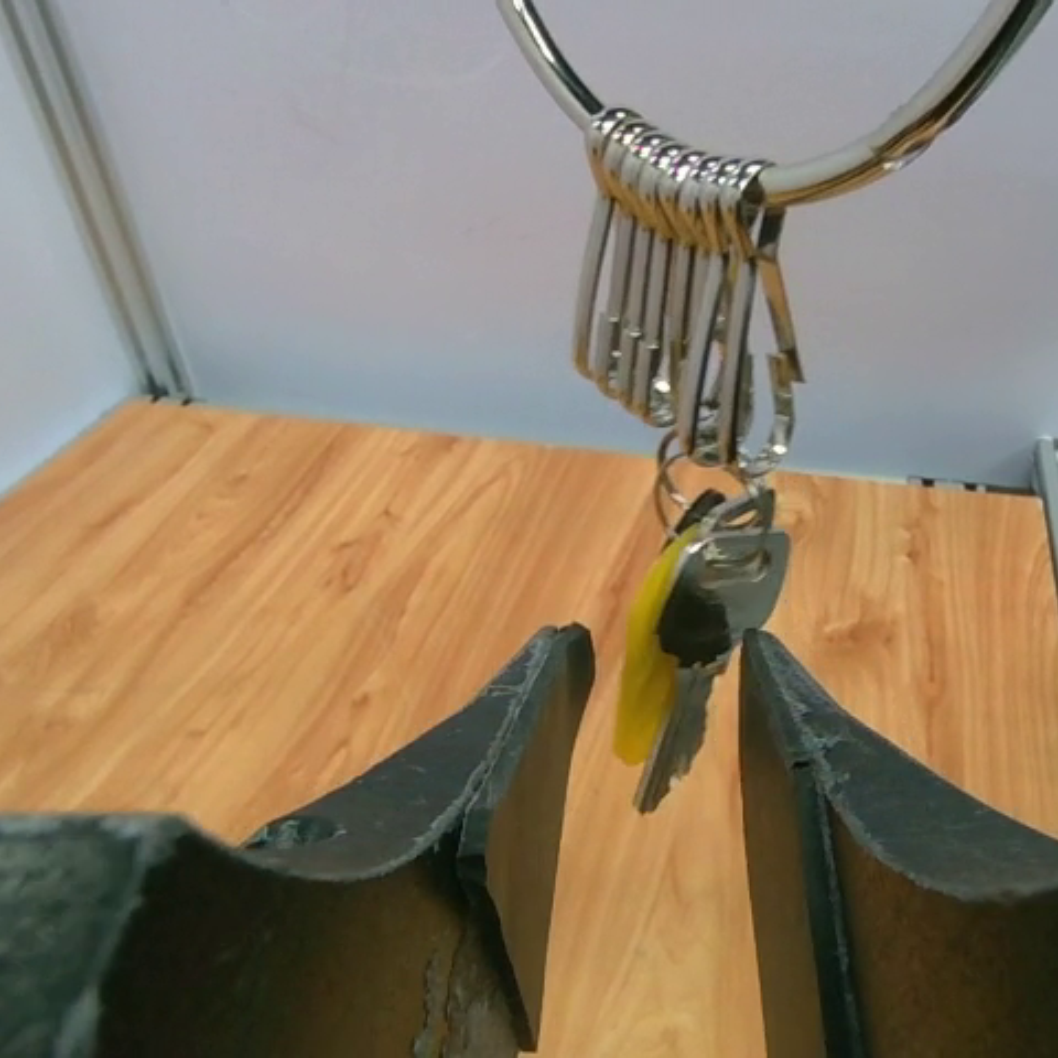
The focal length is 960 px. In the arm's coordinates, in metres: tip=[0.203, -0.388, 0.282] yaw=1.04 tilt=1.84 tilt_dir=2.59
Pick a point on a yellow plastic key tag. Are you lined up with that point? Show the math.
Yellow plastic key tag: at (646, 684)
Spot straight below the gripper: (652, 649)
Error right in the image ≈ 0.000 m
Error up in the image ≈ -0.014 m
Image right, in the arm's axes = (cos(yaw), sin(yaw)) = (cos(1.04), sin(1.04)) = (0.506, 0.862)
Image up, in the arm's axes = (-sin(yaw), cos(yaw)) = (-0.862, 0.506)
Move = error right · image right + error up · image up = 0.000 · (0.506, 0.862) + (-0.014) · (-0.862, 0.506) = (0.012, -0.007) m
Goal = tip + move = (0.203, -0.388) + (0.012, -0.007) = (0.215, -0.395) m
Distance to move = √(0.012² + (-0.007)²) = 0.014 m
Lined up (within 0.02 m)? 0.014 < 0.02, so yes
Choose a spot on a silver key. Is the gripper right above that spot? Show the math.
Silver key: at (730, 567)
Spot straight below the gripper: (652, 649)
Error right in the image ≈ 0.012 m
Error up in the image ≈ -0.008 m, after correcting for the viewing angle (in raw pixels, the point is above the landing spot)
Image right, in the arm's axes = (cos(yaw), sin(yaw)) = (cos(1.04), sin(1.04)) = (0.506, 0.862)
Image up, in the arm's axes = (-sin(yaw), cos(yaw)) = (-0.862, 0.506)
Move = error right · image right + error up · image up = 0.012 · (0.506, 0.862) + (-0.008) · (-0.862, 0.506) = (0.013, 0.006) m
Goal = tip + move = (0.203, -0.388) + (0.013, 0.006) = (0.216, -0.382) m
Distance to move = √(0.013² + 0.006²) = 0.014 m
Lined up (within 0.02 m)? 0.014 < 0.02, so yes
